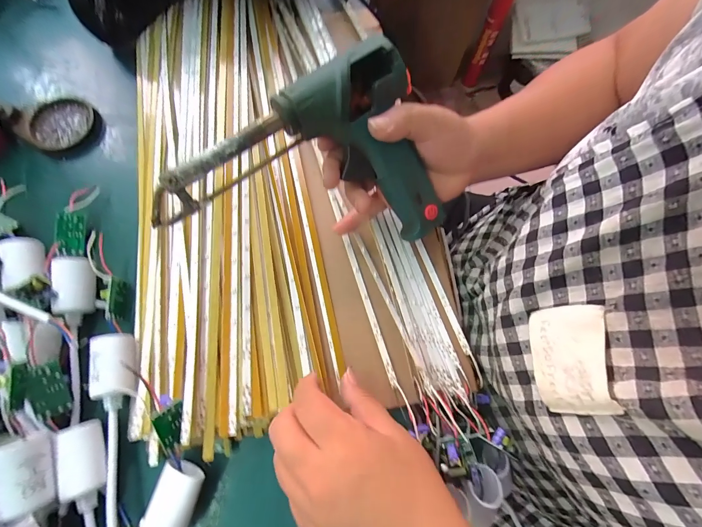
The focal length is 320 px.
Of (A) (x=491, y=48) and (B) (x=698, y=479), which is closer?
(B) (x=698, y=479)

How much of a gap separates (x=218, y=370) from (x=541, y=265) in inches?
9.16

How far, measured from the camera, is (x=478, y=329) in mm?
283

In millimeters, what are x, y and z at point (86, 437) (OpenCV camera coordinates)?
(-191, 126, 231)

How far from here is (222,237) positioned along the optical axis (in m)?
0.268

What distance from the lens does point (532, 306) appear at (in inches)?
8.07

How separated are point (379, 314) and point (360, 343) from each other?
0.030m

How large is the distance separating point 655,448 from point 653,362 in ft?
0.125

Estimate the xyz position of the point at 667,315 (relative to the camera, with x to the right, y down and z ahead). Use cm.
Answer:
(15.5, 2.5, 15.7)

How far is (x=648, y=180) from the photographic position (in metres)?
0.167

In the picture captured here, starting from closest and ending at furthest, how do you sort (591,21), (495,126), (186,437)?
1. (186,437)
2. (495,126)
3. (591,21)

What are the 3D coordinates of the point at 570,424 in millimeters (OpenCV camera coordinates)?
(119, 87, 174)

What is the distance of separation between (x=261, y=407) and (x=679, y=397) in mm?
232

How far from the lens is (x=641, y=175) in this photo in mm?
169

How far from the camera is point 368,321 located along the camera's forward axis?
0.899 feet

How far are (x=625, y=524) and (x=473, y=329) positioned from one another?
0.490 ft

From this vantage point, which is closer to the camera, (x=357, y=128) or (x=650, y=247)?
(x=650, y=247)

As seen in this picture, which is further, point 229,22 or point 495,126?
point 229,22

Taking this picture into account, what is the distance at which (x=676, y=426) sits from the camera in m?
0.134

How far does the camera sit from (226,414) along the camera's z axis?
0.742ft

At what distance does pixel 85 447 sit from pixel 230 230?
0.611 feet

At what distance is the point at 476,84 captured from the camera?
117.7 centimetres

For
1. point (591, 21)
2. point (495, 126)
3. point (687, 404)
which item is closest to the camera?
point (687, 404)
